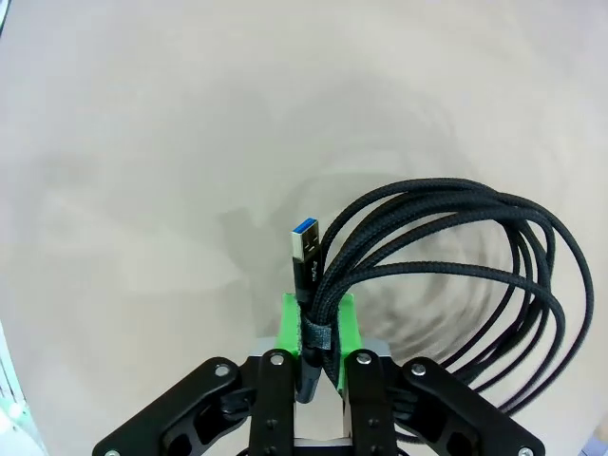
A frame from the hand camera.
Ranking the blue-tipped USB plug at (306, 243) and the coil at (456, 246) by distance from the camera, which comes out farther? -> the coil
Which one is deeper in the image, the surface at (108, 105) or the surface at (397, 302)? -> the surface at (397, 302)
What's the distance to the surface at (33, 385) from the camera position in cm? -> 18.4 cm
